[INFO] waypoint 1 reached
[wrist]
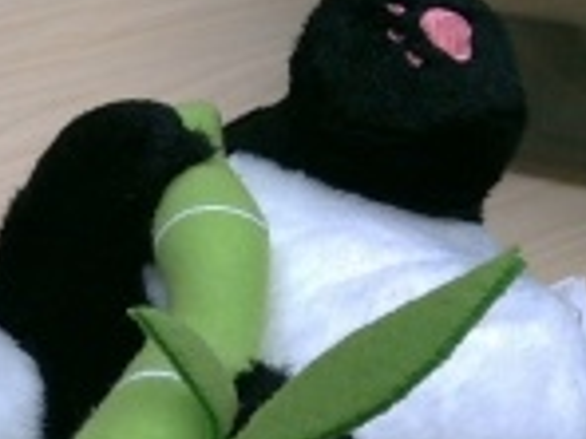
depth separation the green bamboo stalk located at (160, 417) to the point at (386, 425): 2.2 centimeters
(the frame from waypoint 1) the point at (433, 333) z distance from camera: 8.0 centimeters
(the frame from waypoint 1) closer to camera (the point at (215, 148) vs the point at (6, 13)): The point at (215, 148)
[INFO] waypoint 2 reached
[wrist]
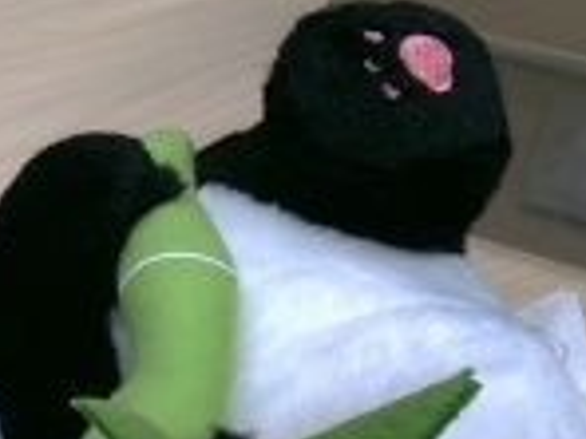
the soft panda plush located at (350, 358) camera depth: 13.6 centimeters
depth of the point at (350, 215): 16.3 centimeters
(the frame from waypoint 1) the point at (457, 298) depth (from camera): 8.1 centimeters
